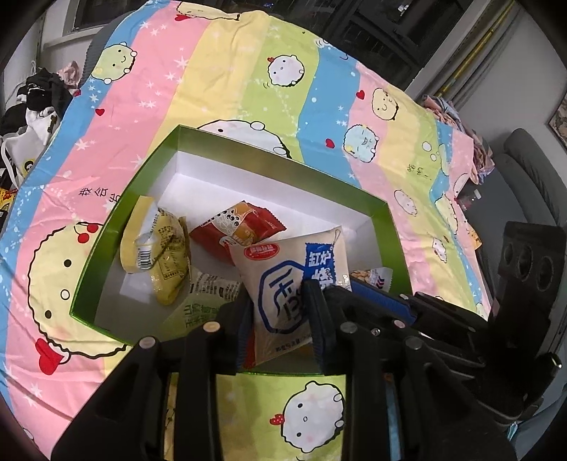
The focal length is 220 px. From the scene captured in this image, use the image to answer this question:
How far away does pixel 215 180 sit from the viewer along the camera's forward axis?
0.806 ft

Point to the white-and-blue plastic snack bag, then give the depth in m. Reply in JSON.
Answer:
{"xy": [283, 279], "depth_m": 0.110}

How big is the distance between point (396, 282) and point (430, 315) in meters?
0.10

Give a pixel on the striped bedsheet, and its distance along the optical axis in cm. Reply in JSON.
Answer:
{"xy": [247, 71], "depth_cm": 31.0}

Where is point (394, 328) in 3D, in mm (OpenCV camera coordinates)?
(54, 48, 90)

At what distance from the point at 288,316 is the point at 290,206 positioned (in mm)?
184

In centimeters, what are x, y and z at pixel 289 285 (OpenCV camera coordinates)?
(0.3, 2.8, 11.2)

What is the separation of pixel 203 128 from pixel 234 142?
0.15m

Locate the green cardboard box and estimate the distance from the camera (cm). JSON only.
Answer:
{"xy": [106, 255], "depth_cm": 11.3}

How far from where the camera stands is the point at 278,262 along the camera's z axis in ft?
0.36

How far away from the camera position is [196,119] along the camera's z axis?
307 millimetres

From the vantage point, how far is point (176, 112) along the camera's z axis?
288 mm

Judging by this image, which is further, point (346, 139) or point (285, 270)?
point (346, 139)

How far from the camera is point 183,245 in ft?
0.50

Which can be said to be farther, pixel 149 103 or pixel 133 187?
pixel 149 103

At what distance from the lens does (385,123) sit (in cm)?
46.5

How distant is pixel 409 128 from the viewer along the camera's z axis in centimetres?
48.8

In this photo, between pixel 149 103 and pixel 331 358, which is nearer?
pixel 331 358

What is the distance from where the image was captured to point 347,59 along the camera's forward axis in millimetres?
387

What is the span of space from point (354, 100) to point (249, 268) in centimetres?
48.2
